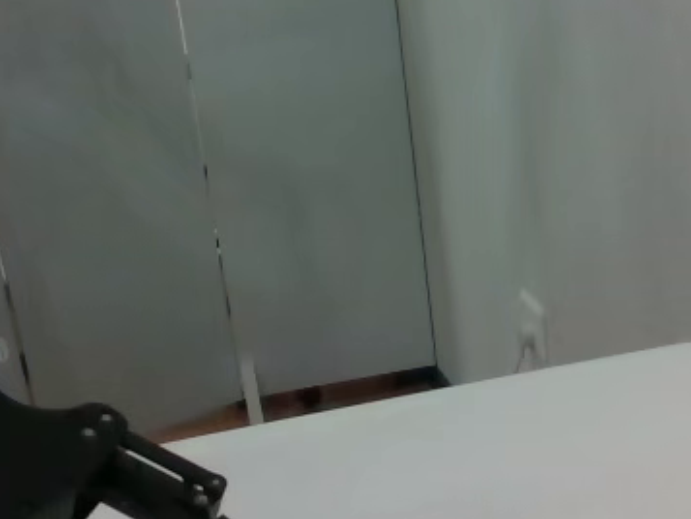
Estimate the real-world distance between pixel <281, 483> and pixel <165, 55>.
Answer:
Approximately 4.3 feet.
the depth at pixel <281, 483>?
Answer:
That's 2.1 feet.
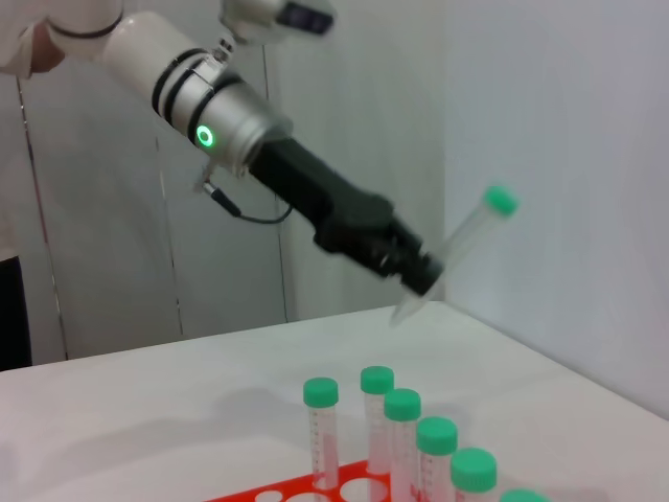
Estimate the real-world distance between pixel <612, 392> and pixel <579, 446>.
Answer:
Approximately 0.4 feet.
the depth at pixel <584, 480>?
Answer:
That's 1.6 feet.
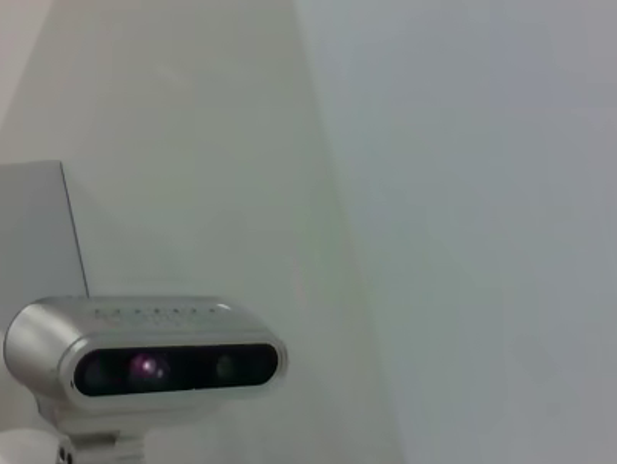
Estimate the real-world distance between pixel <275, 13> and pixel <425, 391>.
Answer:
Approximately 1.5 feet.
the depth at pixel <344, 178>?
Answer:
That's 3.0 feet.
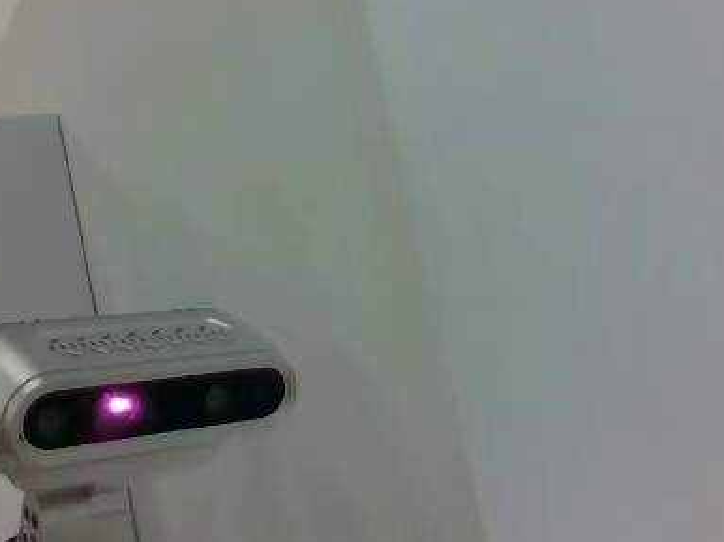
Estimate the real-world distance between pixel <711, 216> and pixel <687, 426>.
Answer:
Approximately 0.4 feet.
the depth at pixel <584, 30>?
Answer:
That's 2.3 feet.
